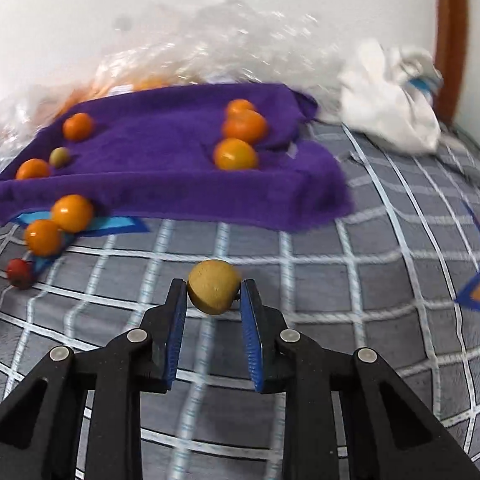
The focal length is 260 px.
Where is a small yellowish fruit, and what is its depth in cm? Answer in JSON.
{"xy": [213, 286], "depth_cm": 11.6}
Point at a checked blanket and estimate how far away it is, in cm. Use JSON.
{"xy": [354, 271], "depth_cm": 14.2}
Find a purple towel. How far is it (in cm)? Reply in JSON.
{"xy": [157, 162], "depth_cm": 24.4}
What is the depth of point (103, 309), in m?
0.146
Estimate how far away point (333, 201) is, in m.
0.172
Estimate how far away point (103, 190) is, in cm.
19.0
